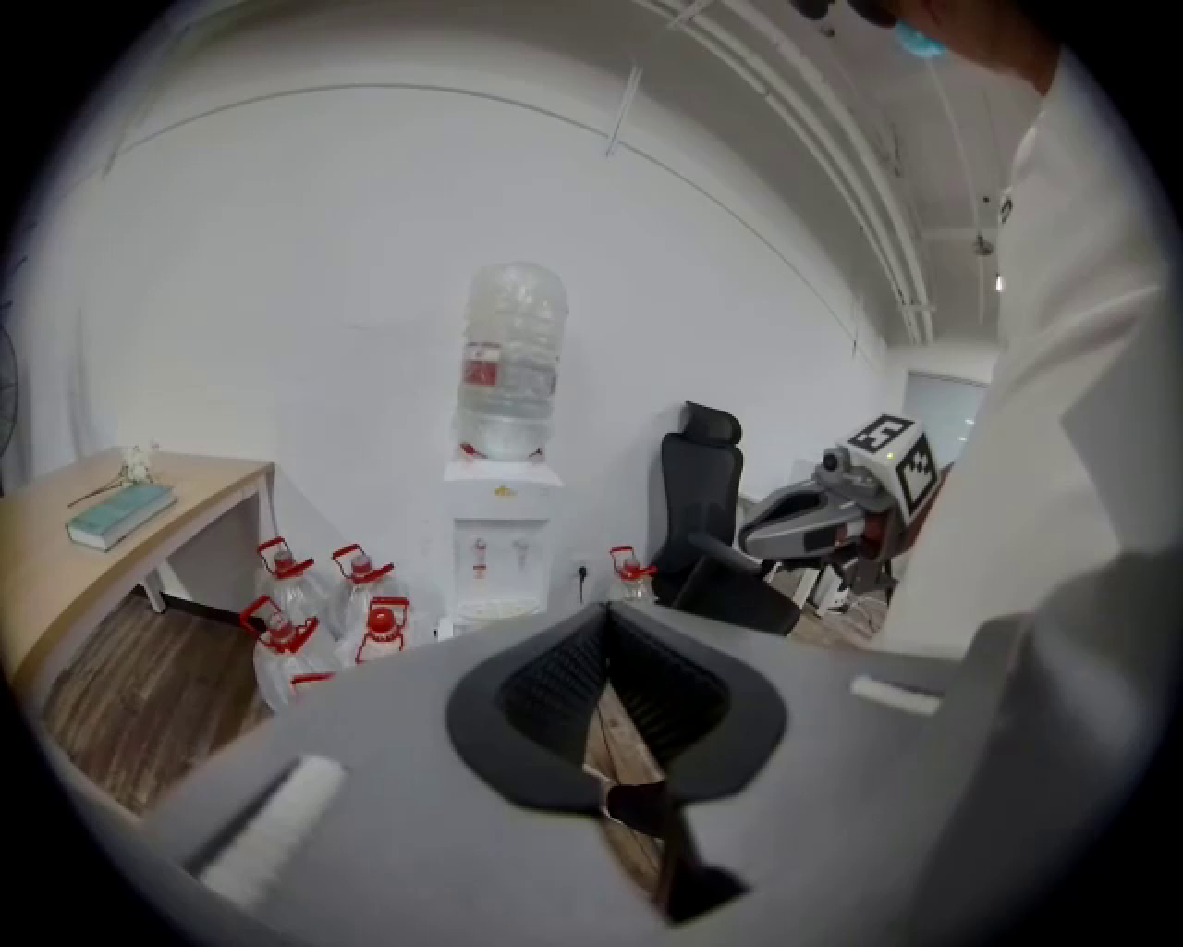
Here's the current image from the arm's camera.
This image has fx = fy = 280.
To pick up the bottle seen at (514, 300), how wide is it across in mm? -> Around 229 mm across.
